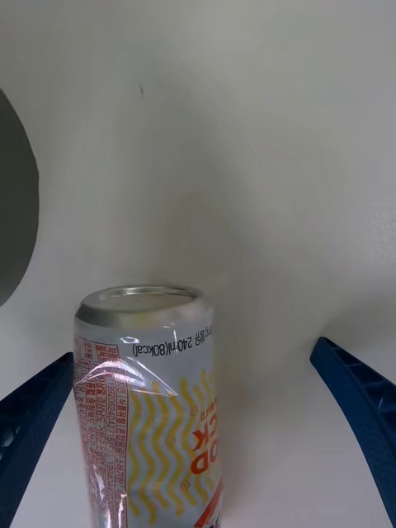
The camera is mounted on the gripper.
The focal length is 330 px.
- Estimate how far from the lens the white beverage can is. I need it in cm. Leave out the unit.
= 10.7
